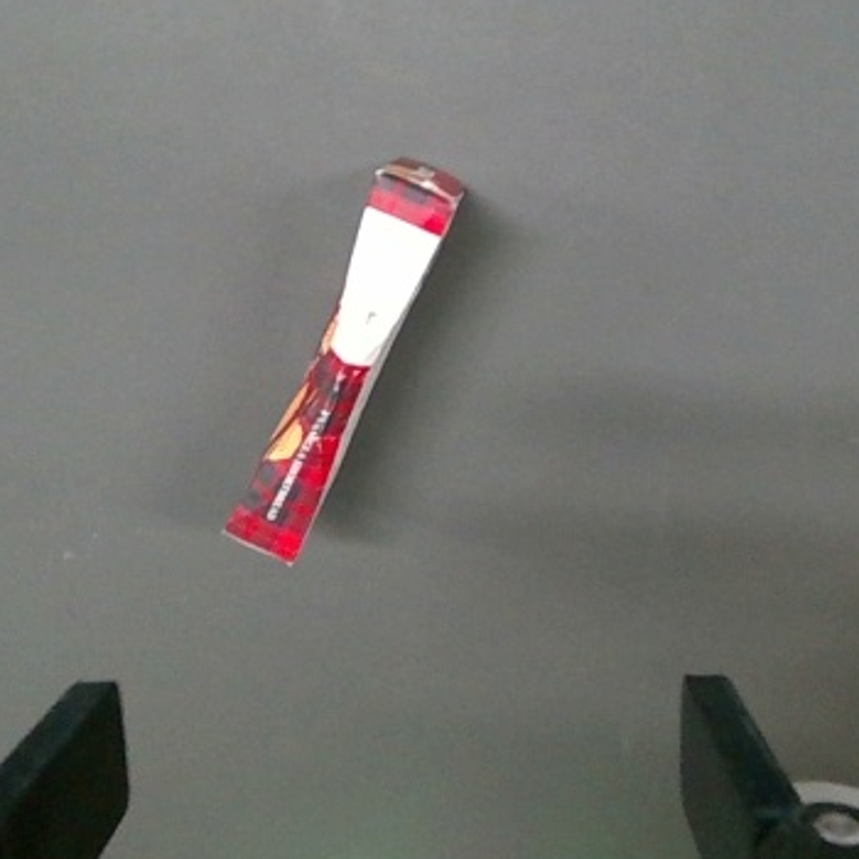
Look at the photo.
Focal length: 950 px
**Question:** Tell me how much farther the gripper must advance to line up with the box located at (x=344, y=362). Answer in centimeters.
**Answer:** Roughly 30.9 centimeters.

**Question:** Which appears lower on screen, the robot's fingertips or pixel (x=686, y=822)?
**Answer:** Pixel (x=686, y=822).

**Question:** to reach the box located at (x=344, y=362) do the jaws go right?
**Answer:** nope

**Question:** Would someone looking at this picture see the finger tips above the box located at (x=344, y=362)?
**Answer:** Nope.

